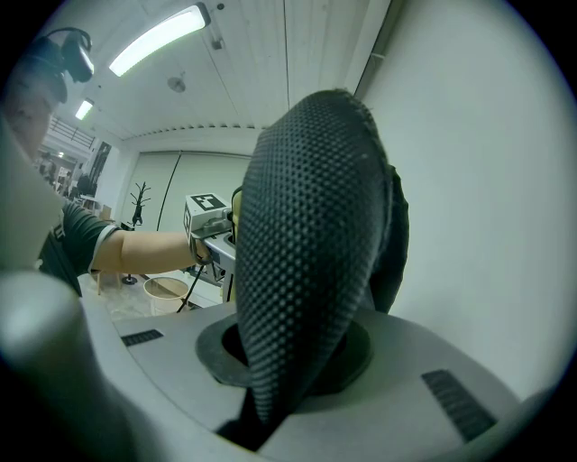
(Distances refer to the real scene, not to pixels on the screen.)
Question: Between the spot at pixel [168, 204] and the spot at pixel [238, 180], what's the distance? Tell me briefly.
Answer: I get 5.1 ft.

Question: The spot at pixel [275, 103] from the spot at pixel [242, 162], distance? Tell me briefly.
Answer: They're about 3.4 ft apart.

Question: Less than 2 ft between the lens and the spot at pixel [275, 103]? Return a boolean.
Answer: false

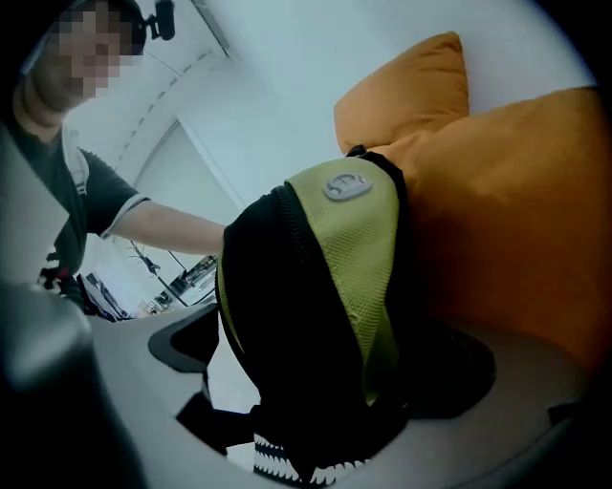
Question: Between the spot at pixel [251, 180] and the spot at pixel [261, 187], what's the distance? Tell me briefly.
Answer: I get 0.5 ft.

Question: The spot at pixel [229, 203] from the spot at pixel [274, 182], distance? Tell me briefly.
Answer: They're about 2.2 ft apart.

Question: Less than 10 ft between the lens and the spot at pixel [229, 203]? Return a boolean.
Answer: true

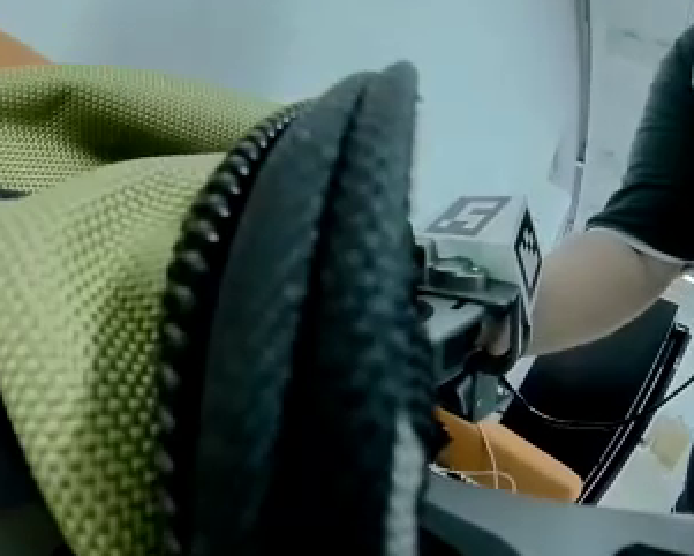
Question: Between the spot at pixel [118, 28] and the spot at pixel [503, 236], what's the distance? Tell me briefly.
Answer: I get 1.3 ft.

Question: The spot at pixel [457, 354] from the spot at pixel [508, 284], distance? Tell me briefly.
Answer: They're about 0.2 ft apart.

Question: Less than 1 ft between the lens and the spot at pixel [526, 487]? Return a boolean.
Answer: false

